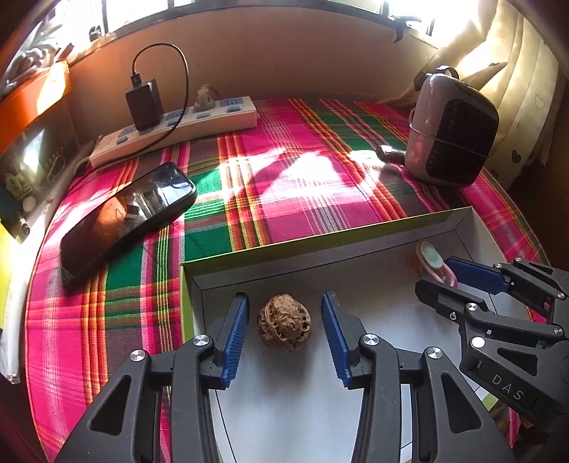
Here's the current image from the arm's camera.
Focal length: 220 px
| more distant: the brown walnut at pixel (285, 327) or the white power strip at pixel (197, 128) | white power strip |
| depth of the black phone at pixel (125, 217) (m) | 0.157 |
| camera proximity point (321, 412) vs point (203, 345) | point (203, 345) |
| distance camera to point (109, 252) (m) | 0.141 |
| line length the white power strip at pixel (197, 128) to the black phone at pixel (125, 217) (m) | 0.153 |
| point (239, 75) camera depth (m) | 0.314 |
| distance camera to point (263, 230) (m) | 0.166 |
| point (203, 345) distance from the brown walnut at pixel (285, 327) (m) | 0.041 |
